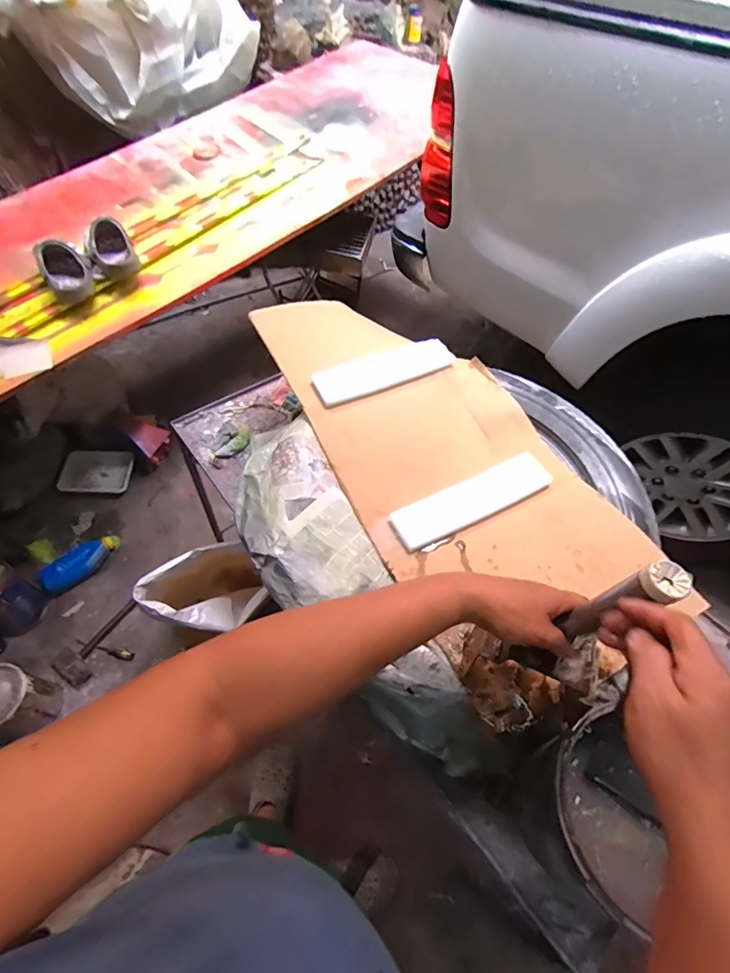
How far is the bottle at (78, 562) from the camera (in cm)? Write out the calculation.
Endpoints: (41, 588), (119, 538)
Physical span ≈ 33.3 cm
Span in pixels = √((119 - 41)² + (588 - 538)²) = 93 px
Focal length ≈ 450 px
Depth = focal length × physical span / span in pixels = 450 × 33.3 / 93 = 161.1 cm
